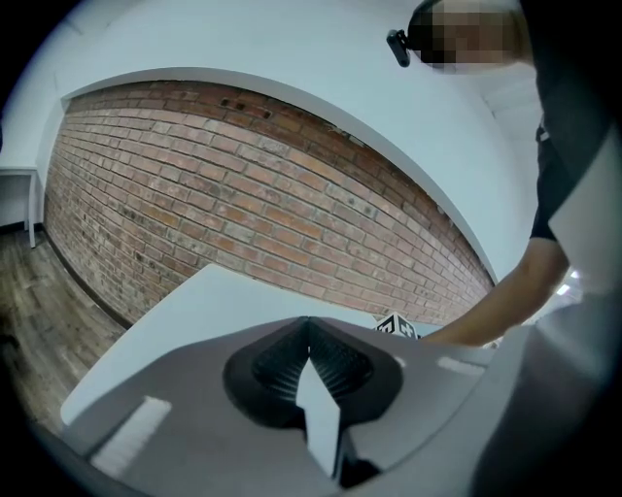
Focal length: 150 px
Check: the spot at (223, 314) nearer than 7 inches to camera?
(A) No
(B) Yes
(A) No

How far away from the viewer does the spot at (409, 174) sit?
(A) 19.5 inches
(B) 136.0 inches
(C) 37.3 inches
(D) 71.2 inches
(A) 19.5 inches

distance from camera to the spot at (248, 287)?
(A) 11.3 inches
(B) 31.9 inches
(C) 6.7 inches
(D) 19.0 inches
(D) 19.0 inches

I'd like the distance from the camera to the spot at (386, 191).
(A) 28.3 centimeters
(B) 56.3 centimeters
(B) 56.3 centimeters

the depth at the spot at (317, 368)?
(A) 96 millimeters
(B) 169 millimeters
(A) 96 millimeters

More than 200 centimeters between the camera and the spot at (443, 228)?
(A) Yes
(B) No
(B) No

